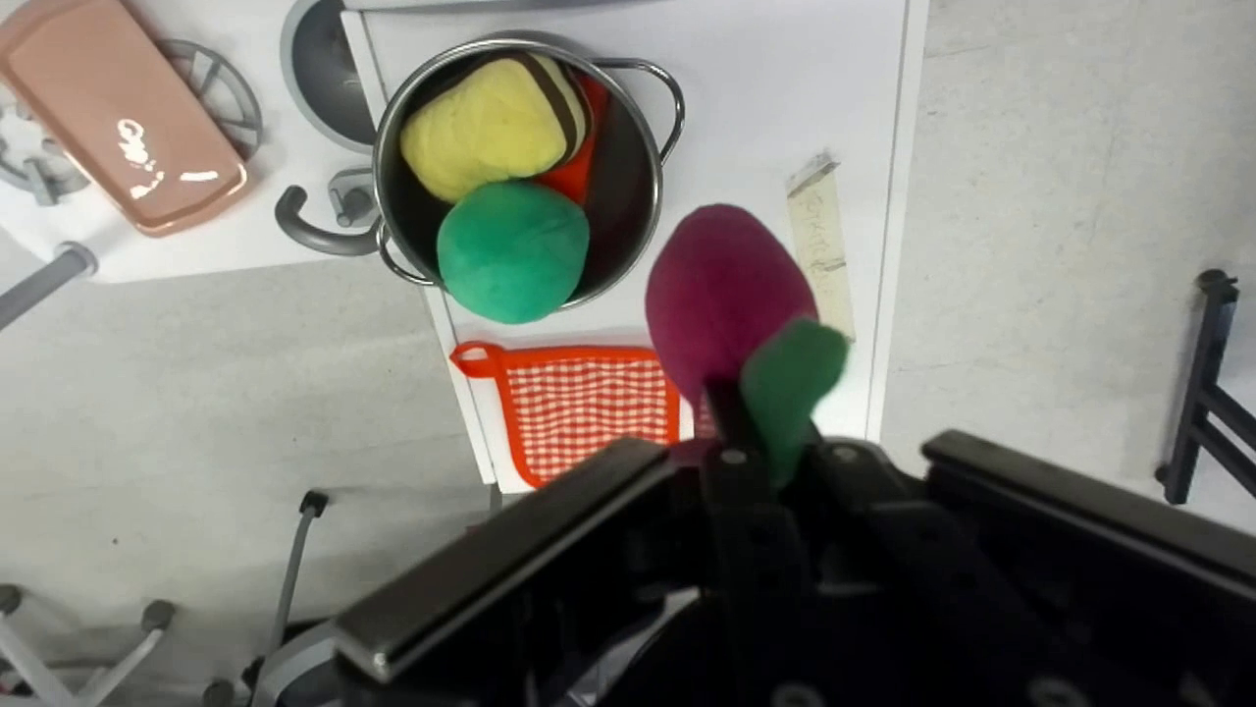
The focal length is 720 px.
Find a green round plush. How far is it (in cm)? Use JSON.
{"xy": [512, 239], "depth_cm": 28.9}
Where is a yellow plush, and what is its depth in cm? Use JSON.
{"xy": [498, 129], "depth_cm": 27.9}
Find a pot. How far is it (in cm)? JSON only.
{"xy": [625, 175], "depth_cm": 31.5}
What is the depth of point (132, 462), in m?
1.531
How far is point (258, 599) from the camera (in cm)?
176.2
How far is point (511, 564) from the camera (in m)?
0.096
